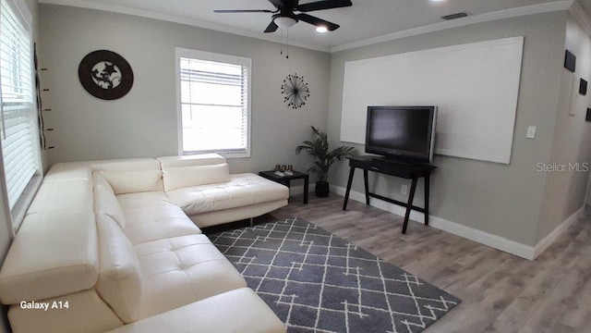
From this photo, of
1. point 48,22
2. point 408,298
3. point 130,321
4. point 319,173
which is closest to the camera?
point 130,321

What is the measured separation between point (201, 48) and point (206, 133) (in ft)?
3.61

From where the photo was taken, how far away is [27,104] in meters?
2.27

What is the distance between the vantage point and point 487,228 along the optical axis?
11.0ft

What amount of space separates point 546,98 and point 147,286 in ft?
11.9

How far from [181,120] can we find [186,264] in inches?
98.8

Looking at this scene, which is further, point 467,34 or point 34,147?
point 467,34

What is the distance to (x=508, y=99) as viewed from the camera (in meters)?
3.10

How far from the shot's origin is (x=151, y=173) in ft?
11.0

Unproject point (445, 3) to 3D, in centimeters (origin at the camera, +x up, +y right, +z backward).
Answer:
(155, 143, -289)

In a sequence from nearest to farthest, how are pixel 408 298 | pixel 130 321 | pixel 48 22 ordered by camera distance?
pixel 130 321
pixel 408 298
pixel 48 22

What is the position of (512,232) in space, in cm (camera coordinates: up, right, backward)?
(-69, 226, -317)

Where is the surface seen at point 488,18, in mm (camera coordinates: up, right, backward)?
(1545, 2007, -3158)

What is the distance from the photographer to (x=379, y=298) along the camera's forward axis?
2.31m

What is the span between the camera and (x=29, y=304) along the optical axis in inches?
43.3

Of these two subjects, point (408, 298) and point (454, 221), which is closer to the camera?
point (408, 298)

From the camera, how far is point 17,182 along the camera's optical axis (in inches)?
70.2

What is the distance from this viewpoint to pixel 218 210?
331 cm

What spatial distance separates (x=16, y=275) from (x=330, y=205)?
3.83m

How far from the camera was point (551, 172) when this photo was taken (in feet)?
9.86

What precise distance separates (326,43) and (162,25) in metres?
2.41

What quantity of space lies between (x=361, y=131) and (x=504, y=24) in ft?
7.08
